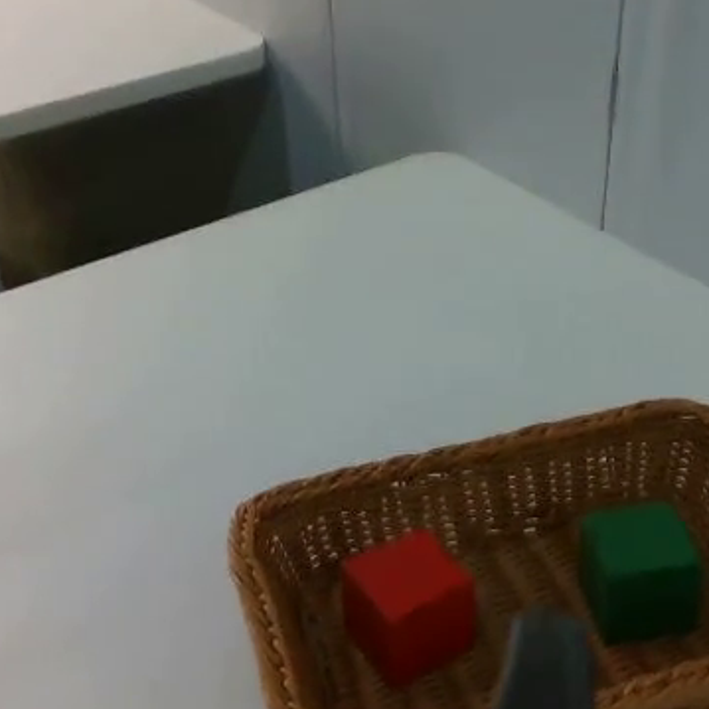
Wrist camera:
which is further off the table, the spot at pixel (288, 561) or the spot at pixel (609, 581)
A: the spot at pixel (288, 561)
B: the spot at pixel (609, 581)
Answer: B
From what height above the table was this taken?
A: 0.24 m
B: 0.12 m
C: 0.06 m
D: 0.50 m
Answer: D
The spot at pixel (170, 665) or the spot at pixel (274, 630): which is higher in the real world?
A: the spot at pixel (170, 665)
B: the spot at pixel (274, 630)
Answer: B
